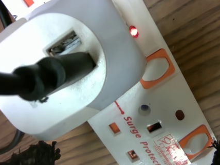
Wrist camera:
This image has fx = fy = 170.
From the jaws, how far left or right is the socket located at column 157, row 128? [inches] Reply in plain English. The left/right gap between the gripper fingers and the socket located at column 157, row 128 measures 0.6 in to the right.
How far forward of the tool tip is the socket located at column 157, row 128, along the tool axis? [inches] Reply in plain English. Moving straight along its axis, the tool tip reaches the level of the socket located at column 157, row 128 after 0.5 in.
